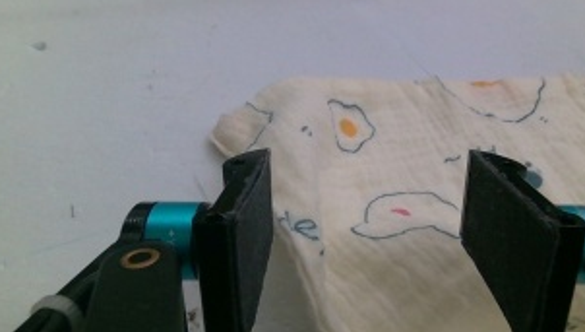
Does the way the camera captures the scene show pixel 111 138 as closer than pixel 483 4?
Yes

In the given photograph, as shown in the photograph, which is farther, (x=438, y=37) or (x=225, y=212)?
(x=438, y=37)

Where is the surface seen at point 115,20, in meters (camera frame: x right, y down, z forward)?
(-0.094, -0.078, 0.232)

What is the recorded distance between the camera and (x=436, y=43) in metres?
0.266

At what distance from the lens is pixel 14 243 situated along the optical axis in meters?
0.141

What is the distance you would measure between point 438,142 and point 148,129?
12.9 cm

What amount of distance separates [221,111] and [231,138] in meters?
0.022

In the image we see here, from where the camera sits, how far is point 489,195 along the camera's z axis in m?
0.090

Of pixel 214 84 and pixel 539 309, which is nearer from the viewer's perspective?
pixel 539 309

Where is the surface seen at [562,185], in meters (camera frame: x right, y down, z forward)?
(0.126, 0.009, 0.185)

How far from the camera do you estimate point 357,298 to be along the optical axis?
128 millimetres

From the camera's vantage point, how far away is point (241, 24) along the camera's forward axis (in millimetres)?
247

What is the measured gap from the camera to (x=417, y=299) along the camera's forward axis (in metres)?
0.128

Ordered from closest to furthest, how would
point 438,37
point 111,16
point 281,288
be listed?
point 281,288 → point 111,16 → point 438,37

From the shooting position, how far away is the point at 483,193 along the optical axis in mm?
93

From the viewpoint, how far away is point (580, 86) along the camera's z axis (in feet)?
0.790

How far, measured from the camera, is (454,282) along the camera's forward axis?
0.131 metres

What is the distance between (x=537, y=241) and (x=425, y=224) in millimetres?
87

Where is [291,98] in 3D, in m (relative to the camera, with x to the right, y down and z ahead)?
(0.000, -0.030, 0.189)

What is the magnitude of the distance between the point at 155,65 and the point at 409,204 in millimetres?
138

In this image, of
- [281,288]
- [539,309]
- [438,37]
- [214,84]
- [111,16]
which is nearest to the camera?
[539,309]

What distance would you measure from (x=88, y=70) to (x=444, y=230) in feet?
0.566

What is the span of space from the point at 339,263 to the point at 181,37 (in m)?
0.155
